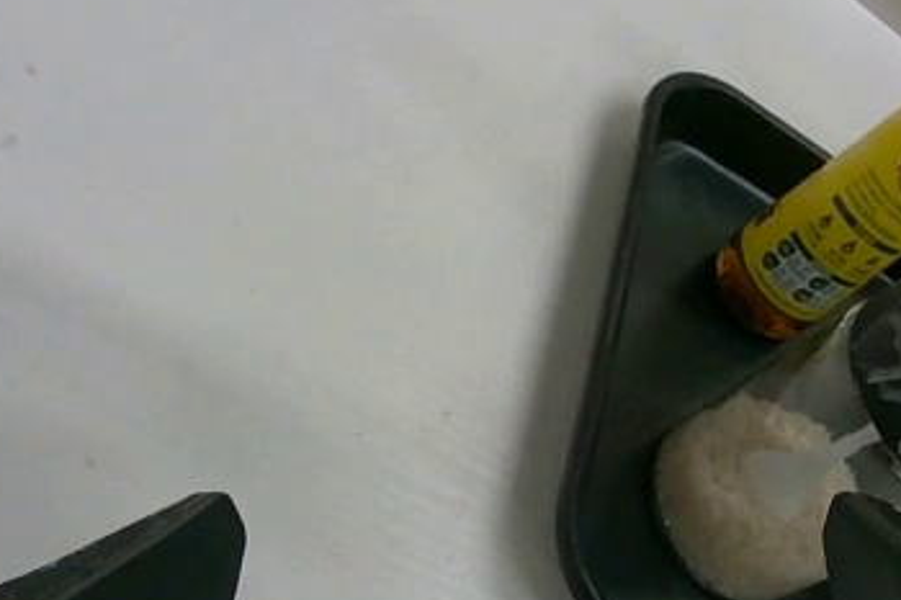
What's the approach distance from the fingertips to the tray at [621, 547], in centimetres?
7.3
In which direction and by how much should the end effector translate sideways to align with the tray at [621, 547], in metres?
0.023 right
